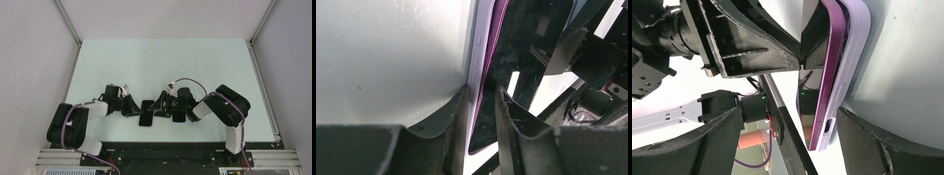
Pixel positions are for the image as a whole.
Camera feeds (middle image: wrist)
**Give the lateral move that would center the gripper on the phone seen at (523, 43).**
right by 1.2 inches

**Find the distance between the phone seen at (523, 43) and the camera.**
5.7 inches

**In gripper-forward terms, how far away is the case seen at (482, 28) from the tips?**
0.6 inches

